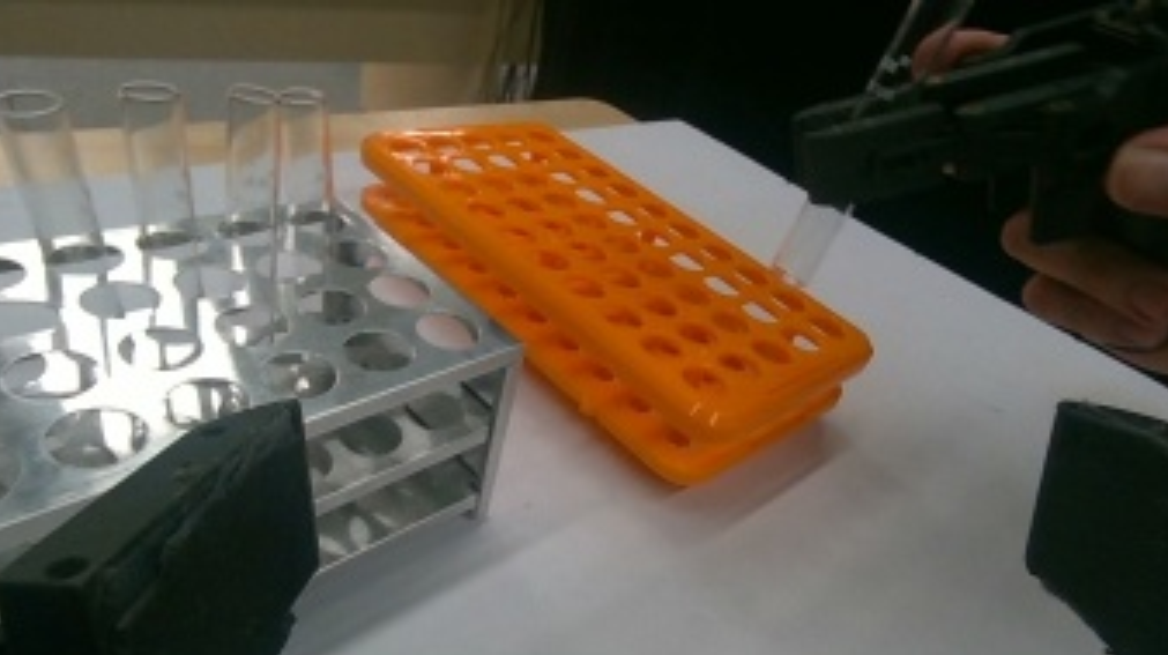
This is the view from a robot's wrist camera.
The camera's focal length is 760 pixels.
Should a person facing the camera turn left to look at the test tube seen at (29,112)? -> no
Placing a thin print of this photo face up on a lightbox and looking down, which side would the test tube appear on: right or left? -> left
